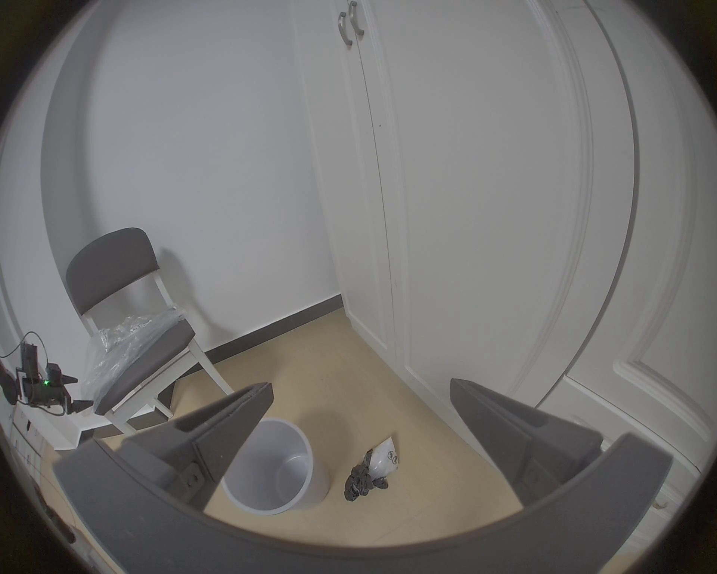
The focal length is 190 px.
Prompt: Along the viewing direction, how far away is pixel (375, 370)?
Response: 76.1 cm

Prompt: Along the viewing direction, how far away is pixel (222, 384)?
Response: 49.9 cm

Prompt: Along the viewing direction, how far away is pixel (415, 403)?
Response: 60.1 cm

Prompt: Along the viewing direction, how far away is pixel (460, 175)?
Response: 22.4 cm

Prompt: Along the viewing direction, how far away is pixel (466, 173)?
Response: 21.6 cm

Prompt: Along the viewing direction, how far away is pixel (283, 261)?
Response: 91.5 cm

